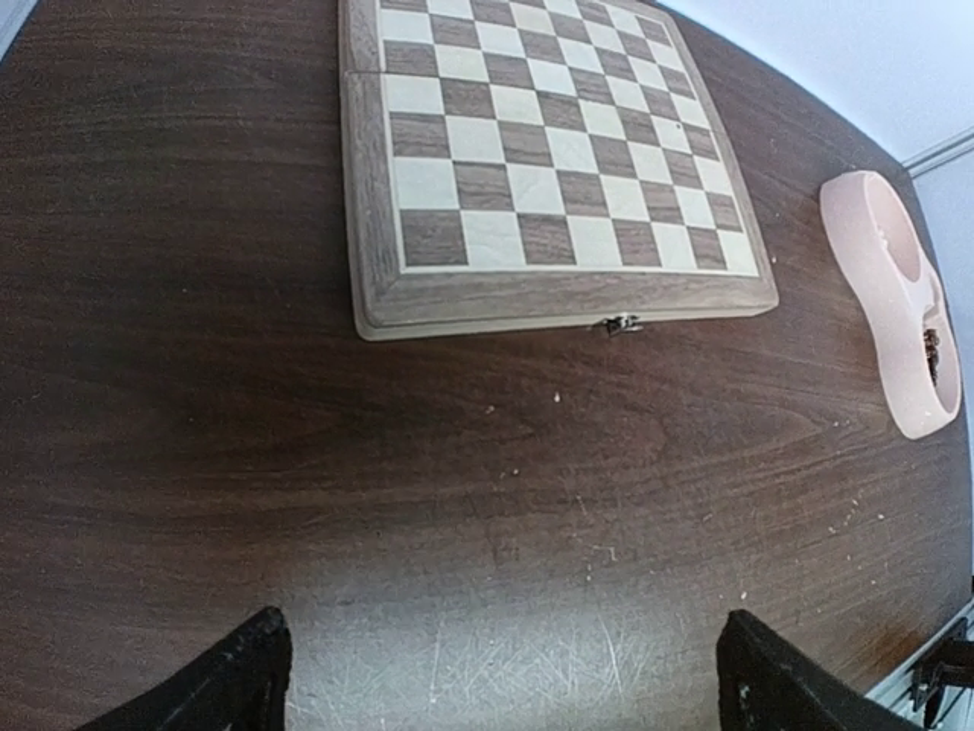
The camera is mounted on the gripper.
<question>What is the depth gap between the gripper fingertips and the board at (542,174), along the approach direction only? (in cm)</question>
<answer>Roughly 22.8 centimetres ahead of the tips.</answer>
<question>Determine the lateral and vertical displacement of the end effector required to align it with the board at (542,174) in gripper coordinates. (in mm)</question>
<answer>Go 19 millimetres to the right and 81 millimetres up.</answer>
